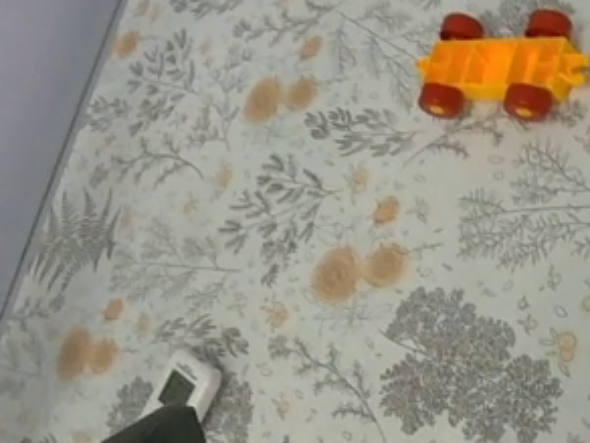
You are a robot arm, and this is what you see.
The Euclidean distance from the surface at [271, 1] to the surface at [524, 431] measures 43.3 centimeters.
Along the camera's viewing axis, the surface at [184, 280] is 69.1 centimeters out.
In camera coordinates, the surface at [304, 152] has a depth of 64.9 centimeters.
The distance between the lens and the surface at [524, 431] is 45.4 centimeters.
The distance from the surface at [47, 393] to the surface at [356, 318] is 32.5 centimeters.
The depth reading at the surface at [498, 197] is 52.1 centimeters.
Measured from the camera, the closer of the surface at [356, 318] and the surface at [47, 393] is the surface at [356, 318].
